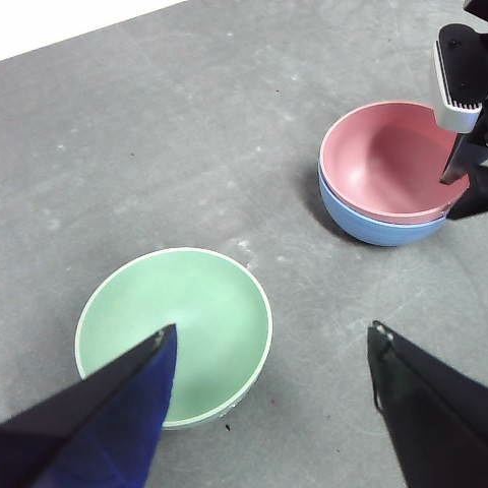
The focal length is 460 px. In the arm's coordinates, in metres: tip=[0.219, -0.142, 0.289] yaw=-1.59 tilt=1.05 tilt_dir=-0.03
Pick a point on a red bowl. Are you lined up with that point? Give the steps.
Red bowl: at (384, 153)
Spot straight below the gripper: below the image
Error right in the image: about 0.128 m
Error up in the image: about 0.352 m
Image right, in the arm's axes = (cos(yaw), sin(yaw)) = (cos(-1.59), sin(-1.59)) = (-0.019, -1.000)
Image up, in the arm's axes = (-sin(yaw), cos(yaw)) = (1.000, -0.019)
Move = error right * image right + error up * image up = 0.128 * (-0.019, -1.000) + 0.352 * (1.000, -0.019) = (0.350, -0.135) m
New position = tip + move = (0.219, -0.142) + (0.350, -0.135) = (0.569, -0.277) m
Distance to move = sqrt(0.350^2 + (-0.135)^2) = 0.375 m
Lined up (within 0.02 m)? 0.375 >= 0.02, so no
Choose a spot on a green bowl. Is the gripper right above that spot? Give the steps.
Green bowl: at (199, 290)
Spot straight below the gripper: below the image
Error right in the image: about -0.065 m
Error up in the image: about 0.173 m
Image right, in the arm's axes = (cos(yaw), sin(yaw)) = (cos(-1.59), sin(-1.59)) = (-0.019, -1.000)
Image up, in the arm's axes = (-sin(yaw), cos(yaw)) = (1.000, -0.019)
Move = error right * image right + error up * image up = -0.065 * (-0.019, -1.000) + 0.173 * (1.000, -0.019) = (0.174, 0.062) m
New position = tip + move = (0.219, -0.142) + (0.174, 0.062) = (0.393, -0.080) m
Distance to move = sqrt(0.174^2 + 0.062^2) = 0.185 m
Lined up (within 0.02 m)? 0.185 >= 0.02, so no
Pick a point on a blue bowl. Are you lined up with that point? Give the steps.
Blue bowl: at (378, 233)
Spot straight below the gripper: below the image
Error right in the image: about 0.105 m
Error up in the image: about 0.232 m
Image right, in the arm's axes = (cos(yaw), sin(yaw)) = (cos(-1.59), sin(-1.59)) = (-0.019, -1.000)
Image up, in the arm's axes = (-sin(yaw), cos(yaw)) = (1.000, -0.019)
Move = error right * image right + error up * image up = 0.105 * (-0.019, -1.000) + 0.232 * (1.000, -0.019) = (0.230, -0.109) m
New position = tip + move = (0.219, -0.142) + (0.230, -0.109) = (0.449, -0.251) m
Distance to move = sqrt(0.230^2 + (-0.109)^2) = 0.255 m
Lined up (within 0.02 m)? 0.255 >= 0.02, so no
